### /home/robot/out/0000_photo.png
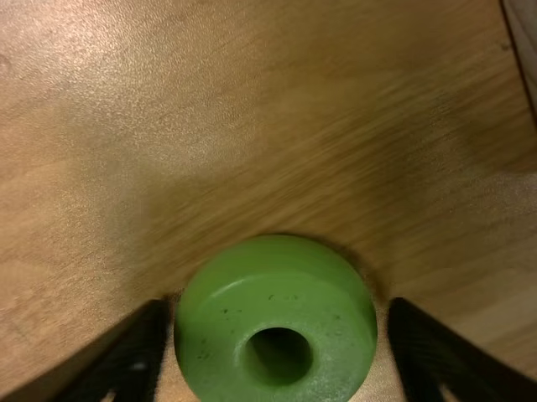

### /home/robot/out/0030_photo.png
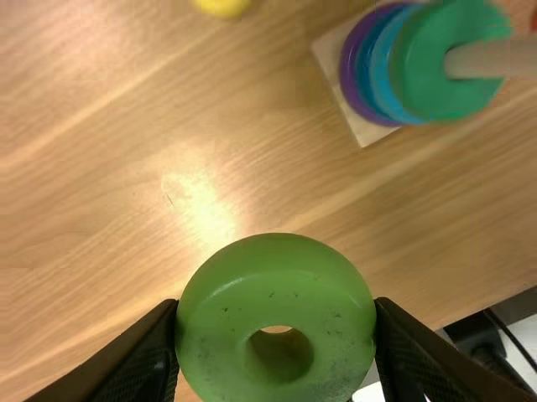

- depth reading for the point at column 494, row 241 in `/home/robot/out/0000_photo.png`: 9.5 centimetres
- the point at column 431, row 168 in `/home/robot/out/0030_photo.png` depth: 27.6 centimetres
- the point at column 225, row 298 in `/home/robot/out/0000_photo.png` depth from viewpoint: 7.5 centimetres
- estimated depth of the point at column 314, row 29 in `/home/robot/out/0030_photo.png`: 23.4 centimetres
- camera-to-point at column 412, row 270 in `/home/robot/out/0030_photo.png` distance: 31.0 centimetres
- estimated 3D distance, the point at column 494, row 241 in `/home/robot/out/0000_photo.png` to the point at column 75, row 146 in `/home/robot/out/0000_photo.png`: 11.8 centimetres
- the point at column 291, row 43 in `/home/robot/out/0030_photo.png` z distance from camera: 23.7 centimetres
